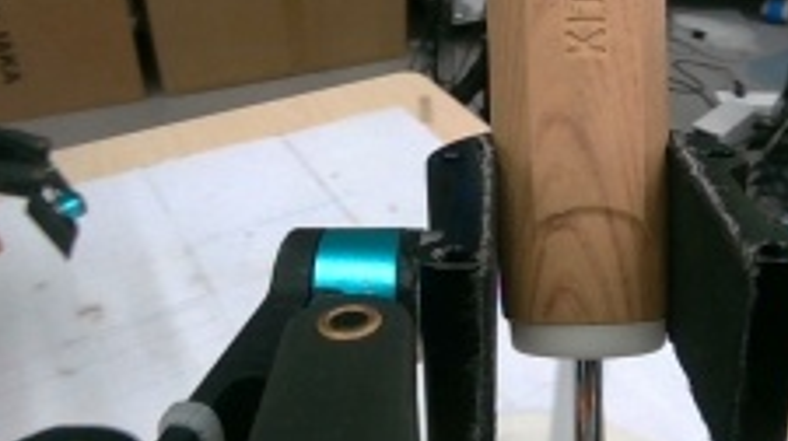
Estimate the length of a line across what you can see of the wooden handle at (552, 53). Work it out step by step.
Physical size ~ 2.2 cm
Opposite edges: (492, 55), (664, 52)
Size in pixels = sqrt((664 - 492)**2 + (55 - 52)**2) = 172 px
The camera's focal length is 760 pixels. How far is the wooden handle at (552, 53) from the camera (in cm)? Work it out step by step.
Distance from the camera = focal length * physical size / size in pixels = 760 * 2.2 / 172 = 9.7 cm
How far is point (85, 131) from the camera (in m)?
1.95
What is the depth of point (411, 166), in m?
0.73
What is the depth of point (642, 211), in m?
0.10
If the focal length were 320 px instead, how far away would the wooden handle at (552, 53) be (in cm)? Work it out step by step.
Distance from the camera = focal length * physical size / size in pixels = 320 * 2.2 / 172 = 4.1 cm
